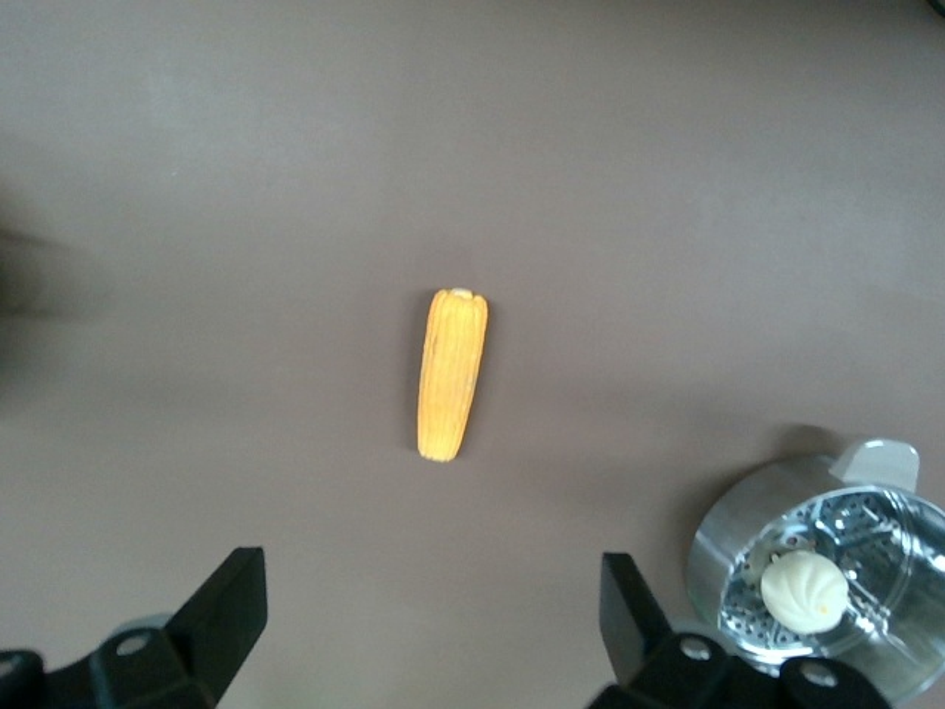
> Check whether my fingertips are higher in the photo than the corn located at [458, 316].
No.
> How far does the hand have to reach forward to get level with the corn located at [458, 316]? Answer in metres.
0.329 m forward.
